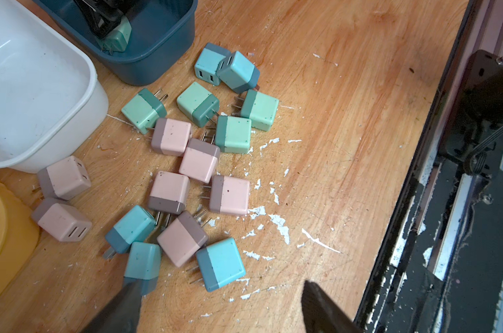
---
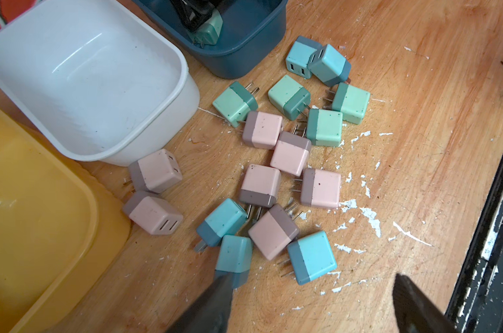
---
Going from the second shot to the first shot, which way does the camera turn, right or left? Right
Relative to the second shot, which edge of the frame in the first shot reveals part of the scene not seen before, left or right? Right
